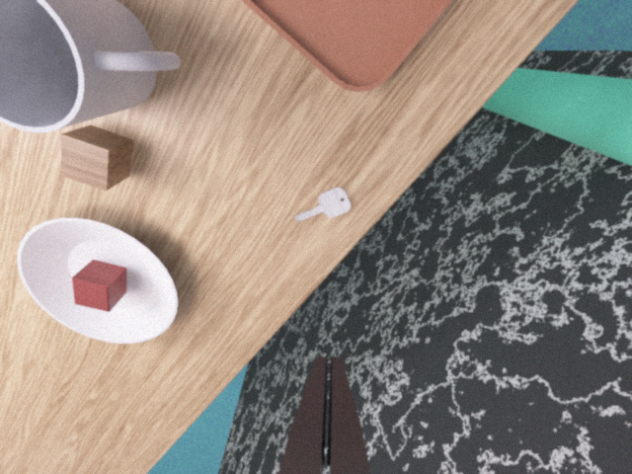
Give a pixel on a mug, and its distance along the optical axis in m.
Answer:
[51, 67], 0.259 m

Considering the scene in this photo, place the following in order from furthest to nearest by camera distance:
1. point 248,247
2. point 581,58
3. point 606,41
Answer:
point 606,41
point 581,58
point 248,247

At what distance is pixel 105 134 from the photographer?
287mm

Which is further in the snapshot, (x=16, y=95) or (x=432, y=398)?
(x=432, y=398)

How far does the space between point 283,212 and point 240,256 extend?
72 mm

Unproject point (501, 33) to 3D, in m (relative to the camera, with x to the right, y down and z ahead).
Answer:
(0.137, -0.151, 0.245)

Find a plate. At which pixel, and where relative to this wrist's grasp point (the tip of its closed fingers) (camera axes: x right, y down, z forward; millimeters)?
(76, 249), offset (-261, -36, 232)

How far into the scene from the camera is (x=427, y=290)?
0.623 m

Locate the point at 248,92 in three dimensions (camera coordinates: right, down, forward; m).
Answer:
(-0.056, -0.119, 0.274)

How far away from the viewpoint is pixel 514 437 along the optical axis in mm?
359

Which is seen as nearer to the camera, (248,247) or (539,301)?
(248,247)

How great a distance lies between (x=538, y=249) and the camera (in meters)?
0.463

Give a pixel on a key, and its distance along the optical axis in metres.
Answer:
(329, 204), 0.317 metres

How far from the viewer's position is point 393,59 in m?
0.255

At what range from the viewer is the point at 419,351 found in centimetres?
55.4

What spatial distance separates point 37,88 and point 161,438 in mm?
528

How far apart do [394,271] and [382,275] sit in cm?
4.4

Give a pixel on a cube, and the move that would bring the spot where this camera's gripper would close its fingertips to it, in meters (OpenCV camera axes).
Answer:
[96, 157], offset (-0.183, -0.114, 0.146)

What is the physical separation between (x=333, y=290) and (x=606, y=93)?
0.750m

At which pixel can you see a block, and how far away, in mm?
[100,285], 332 mm

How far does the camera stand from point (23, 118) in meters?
0.213

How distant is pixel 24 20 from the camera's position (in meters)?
0.228
